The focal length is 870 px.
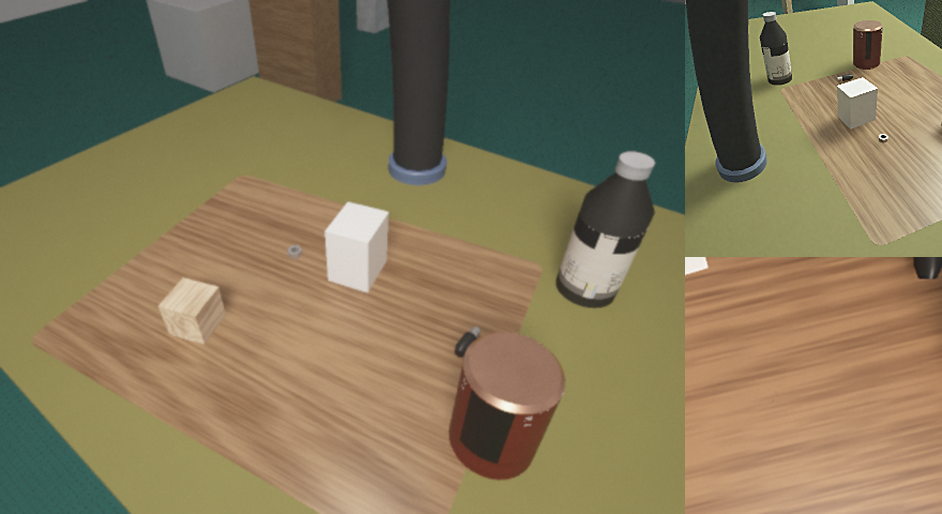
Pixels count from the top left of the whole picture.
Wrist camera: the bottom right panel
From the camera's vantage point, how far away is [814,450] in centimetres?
49.9

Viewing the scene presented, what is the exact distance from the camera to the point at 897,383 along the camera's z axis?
50.2 cm

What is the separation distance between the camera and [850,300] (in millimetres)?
482

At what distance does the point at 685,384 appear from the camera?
468 mm
